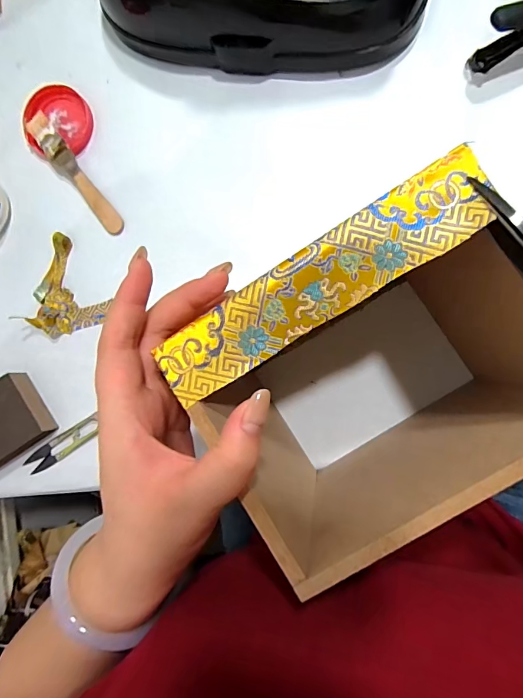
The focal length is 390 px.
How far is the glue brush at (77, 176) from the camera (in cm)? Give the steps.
Edges: (31, 117), (117, 235)
Actual size parallel to the image plane ≈ 14.6 cm
Apparent size = √((117 - 31)² + (235 - 117)²) = 146 px
Depth = focal length · actual size / apparent size = 390 · 14.6 / 146 = 39.0 cm
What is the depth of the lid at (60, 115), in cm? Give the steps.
Edges: (42, 86), (42, 159)
Actual size parallel to the image plane ≈ 7.5 cm
Apparent size = 159 - 86 = 73 px
Depth = focal length · actual size / apparent size = 390 · 7.5 / 73 = 40.1 cm
